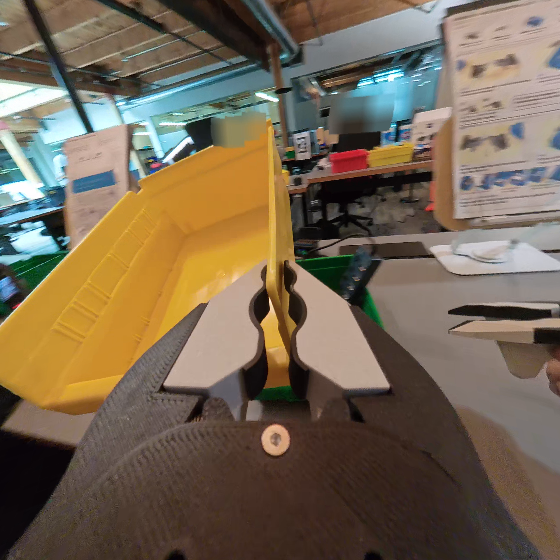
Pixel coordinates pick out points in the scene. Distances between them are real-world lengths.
distance between the spot at pixel column 18, row 239 and the spot at pixel column 491, row 211: 5913 millimetres
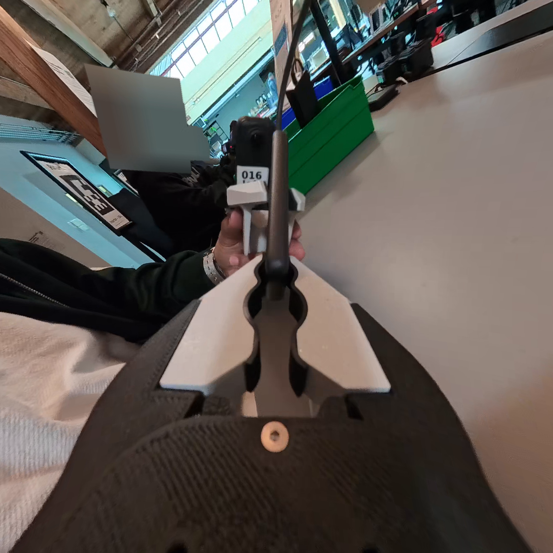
distance between the spot at pixel column 177, row 343 and the spot at pixel column 509, row 94: 455 millimetres
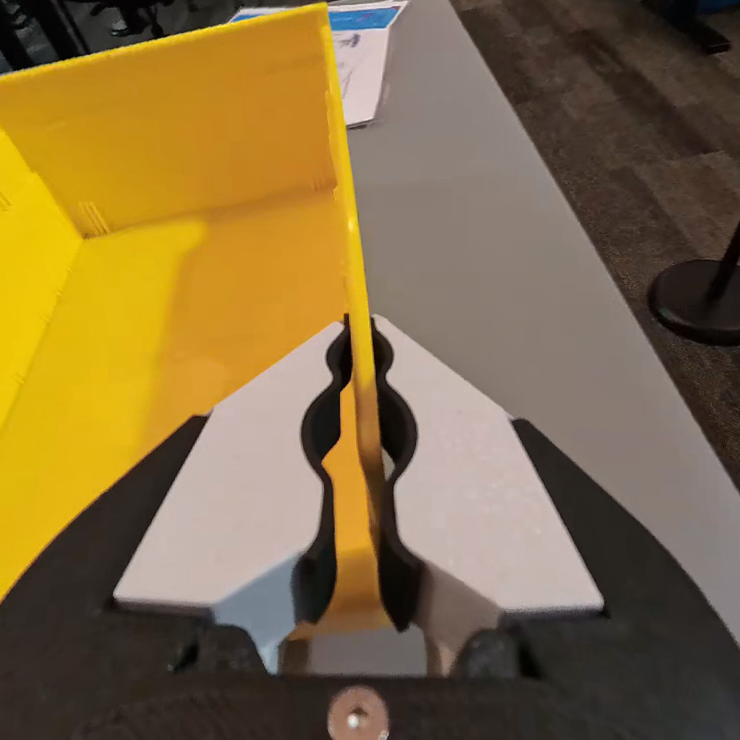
distance between the spot at pixel column 79, row 107 and the spot at pixel column 584, row 485: 339 millimetres
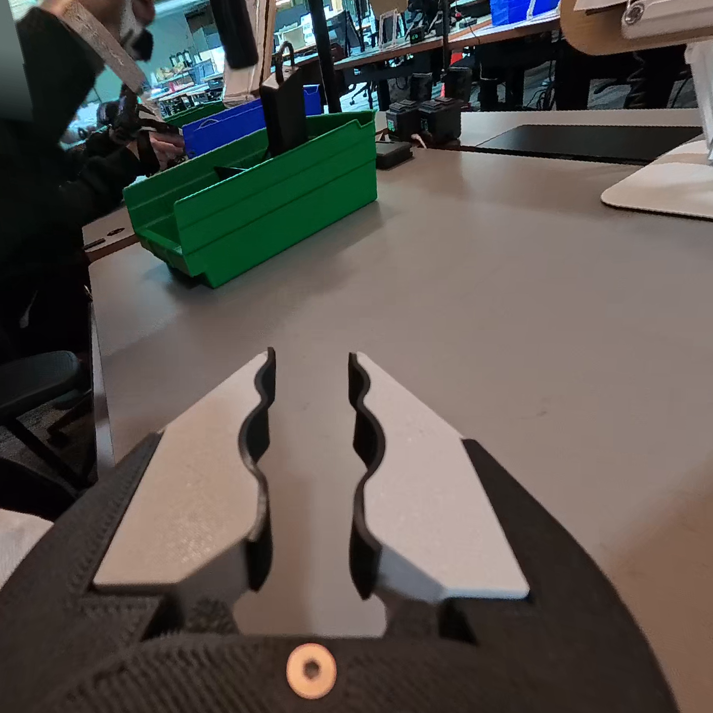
distance between the spot at pixel column 38, row 221 and the spot at pixel column 700, row 60: 619 millimetres
